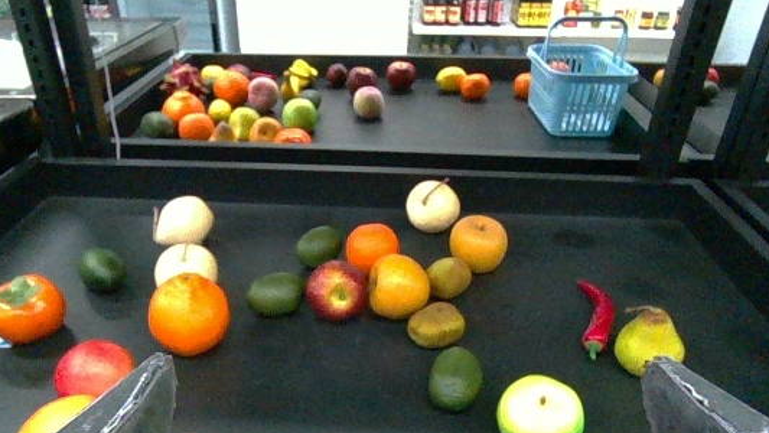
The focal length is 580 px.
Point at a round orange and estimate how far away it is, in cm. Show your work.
Pixel: (397, 283)
Edge pixels: (398, 254), (398, 318)
Apparent size = 318 − 254 = 64 px
True size ≈ 8.4 cm
Distance from the camera = focal length × true size / apparent size = 580 × 8.4 / 64 = 76.1 cm
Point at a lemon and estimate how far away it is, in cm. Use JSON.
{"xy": [449, 78], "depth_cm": 158.8}
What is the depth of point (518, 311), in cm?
77.8
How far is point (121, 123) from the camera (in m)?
1.29
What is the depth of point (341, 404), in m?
0.64
